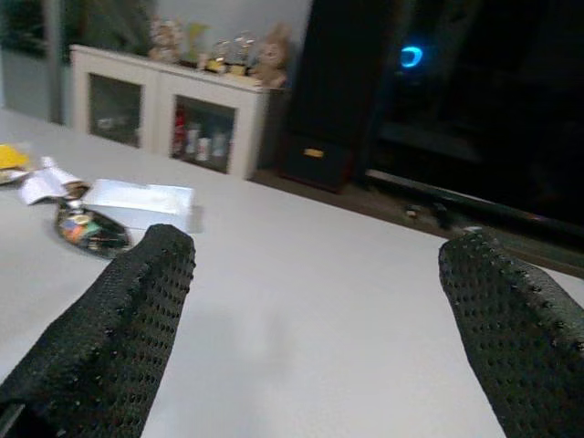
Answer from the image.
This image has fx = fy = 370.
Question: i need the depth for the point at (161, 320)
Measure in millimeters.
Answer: 78

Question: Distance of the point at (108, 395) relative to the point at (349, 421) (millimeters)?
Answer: 291

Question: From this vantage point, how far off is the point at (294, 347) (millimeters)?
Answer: 372

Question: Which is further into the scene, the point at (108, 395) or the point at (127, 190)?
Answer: point at (127, 190)

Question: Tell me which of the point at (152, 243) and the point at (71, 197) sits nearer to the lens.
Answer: point at (152, 243)

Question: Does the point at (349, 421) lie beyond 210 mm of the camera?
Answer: Yes

